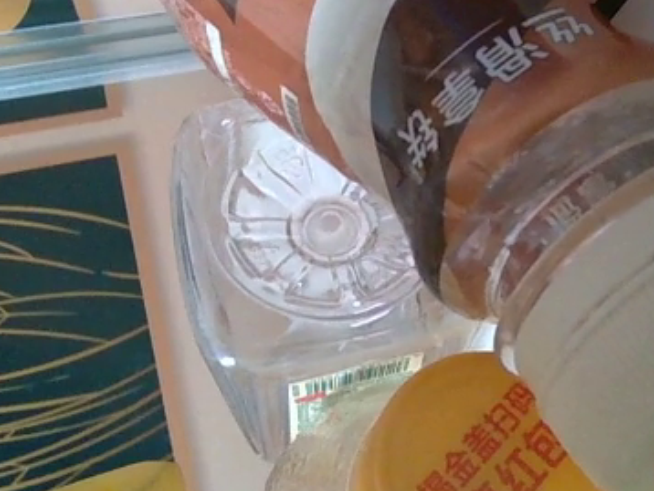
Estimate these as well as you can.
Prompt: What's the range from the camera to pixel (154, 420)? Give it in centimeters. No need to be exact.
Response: 57

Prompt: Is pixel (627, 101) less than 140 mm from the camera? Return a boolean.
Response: True

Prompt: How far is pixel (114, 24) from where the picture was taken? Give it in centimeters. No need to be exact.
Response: 62

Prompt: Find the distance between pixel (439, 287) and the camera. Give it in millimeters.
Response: 81

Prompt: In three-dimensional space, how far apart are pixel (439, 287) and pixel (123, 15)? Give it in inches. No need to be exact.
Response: 24

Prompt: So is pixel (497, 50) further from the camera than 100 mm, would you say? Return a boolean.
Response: False

